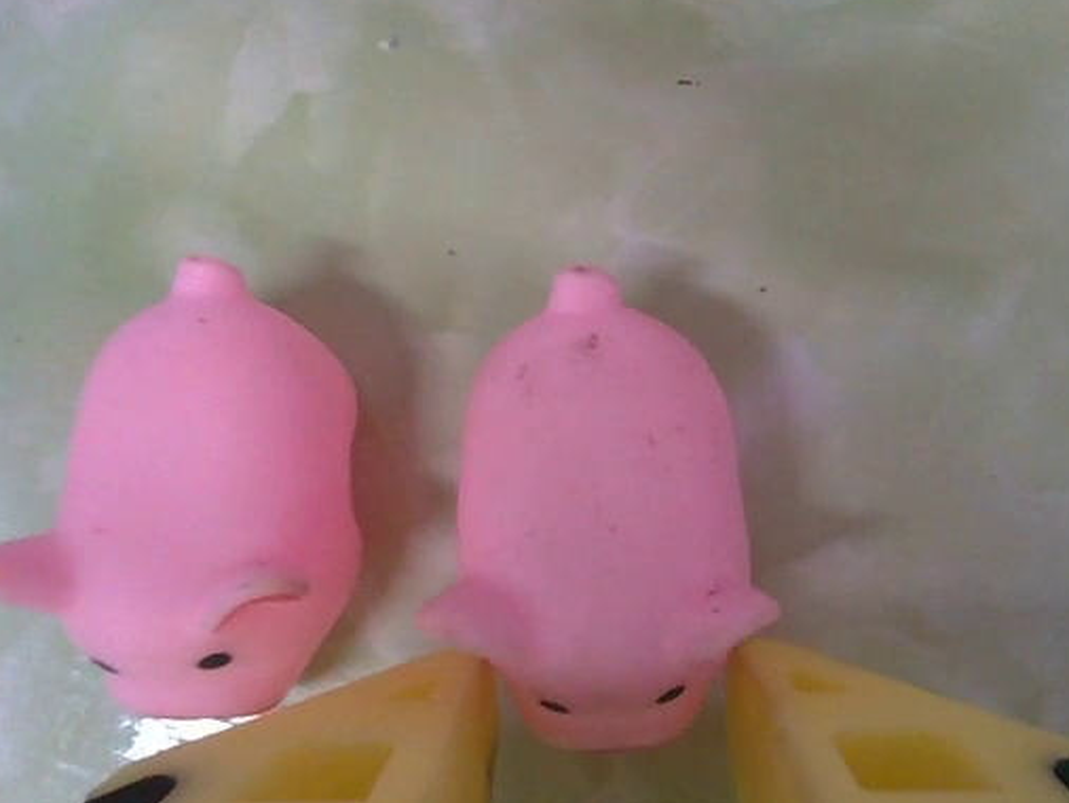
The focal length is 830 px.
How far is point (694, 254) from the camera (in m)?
0.108
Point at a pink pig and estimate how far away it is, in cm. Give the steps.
Position in the image: (199, 558)
Edge pixels: (98, 664), (317, 340)
Span in pixels = sqrt((317 - 98)^2 + (664 - 340)^2) = 391 px
Actual span: about 3.9 cm
Depth = focal length * actual span / span in pixels = 830 * 3.9 / 391 = 8.3 cm
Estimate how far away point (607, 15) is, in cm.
11.6
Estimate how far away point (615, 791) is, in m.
0.096
